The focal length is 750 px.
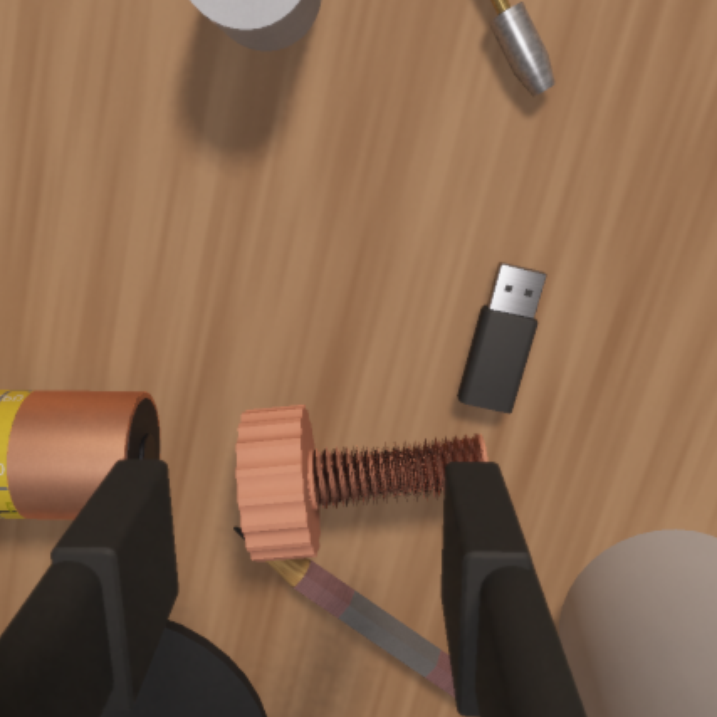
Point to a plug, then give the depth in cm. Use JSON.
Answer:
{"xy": [516, 34], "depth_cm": 17.5}

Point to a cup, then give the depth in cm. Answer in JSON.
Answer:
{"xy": [696, 679], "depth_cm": 15.5}

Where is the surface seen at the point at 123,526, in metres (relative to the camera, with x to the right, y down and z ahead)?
(-0.030, 0.021, 0.095)

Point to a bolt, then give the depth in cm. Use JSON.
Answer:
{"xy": [314, 479], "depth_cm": 18.7}

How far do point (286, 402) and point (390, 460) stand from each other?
0.037 m

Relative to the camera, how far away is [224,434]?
21.0cm

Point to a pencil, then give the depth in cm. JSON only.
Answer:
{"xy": [366, 618], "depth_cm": 21.5}

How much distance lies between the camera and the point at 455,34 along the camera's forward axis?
0.183 m

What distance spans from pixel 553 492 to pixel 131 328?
0.126 metres

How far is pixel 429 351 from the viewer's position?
0.204 meters

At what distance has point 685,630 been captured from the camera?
0.169 m

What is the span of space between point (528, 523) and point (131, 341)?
0.122m

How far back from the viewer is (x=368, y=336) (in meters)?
0.203

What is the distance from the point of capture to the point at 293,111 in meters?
0.188

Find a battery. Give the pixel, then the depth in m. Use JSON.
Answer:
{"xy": [7, 450], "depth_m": 0.178}

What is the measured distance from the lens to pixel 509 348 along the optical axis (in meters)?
0.195

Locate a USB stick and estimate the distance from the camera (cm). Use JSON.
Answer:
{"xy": [502, 340], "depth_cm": 19.4}

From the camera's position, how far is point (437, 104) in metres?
0.187

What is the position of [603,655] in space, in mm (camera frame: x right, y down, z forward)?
(59, 72, 184)

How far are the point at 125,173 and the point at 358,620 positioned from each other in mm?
137
